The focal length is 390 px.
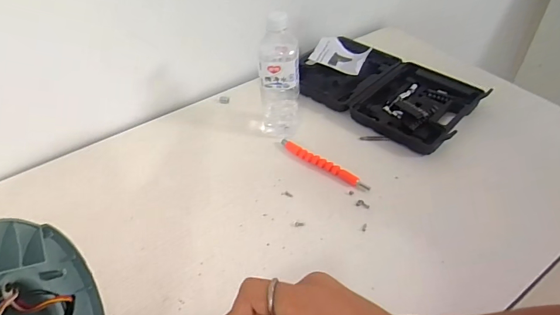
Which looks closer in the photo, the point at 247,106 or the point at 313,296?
the point at 313,296

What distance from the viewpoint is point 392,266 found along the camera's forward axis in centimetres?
49.2

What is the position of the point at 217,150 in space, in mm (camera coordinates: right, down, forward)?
(-104, -11, 656)

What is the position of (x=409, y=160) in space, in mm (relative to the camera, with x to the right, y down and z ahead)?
(207, 4, 626)

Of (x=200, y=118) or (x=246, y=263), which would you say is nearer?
(x=246, y=263)

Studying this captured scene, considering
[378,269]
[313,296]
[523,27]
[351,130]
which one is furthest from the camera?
[523,27]

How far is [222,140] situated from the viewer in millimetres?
674

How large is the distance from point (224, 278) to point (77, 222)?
23.1cm

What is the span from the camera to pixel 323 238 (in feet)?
1.770

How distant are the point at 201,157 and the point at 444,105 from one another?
1.389ft

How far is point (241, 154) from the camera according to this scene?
64.3 centimetres

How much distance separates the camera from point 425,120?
2.173ft

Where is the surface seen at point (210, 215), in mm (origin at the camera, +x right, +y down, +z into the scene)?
(-100, 83, 564)

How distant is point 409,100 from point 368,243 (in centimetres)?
31.7

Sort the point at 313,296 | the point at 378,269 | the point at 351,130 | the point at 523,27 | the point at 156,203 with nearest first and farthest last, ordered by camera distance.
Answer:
the point at 313,296, the point at 378,269, the point at 156,203, the point at 351,130, the point at 523,27

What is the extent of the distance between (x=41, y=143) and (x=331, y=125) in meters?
0.506

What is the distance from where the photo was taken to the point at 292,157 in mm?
639

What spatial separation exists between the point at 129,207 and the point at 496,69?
1.274 metres

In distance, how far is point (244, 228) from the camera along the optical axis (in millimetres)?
551

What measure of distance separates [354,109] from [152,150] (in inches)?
14.07

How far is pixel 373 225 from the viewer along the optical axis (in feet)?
1.795

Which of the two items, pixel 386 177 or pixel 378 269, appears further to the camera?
pixel 386 177

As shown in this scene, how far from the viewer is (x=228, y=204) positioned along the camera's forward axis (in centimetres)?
57.7
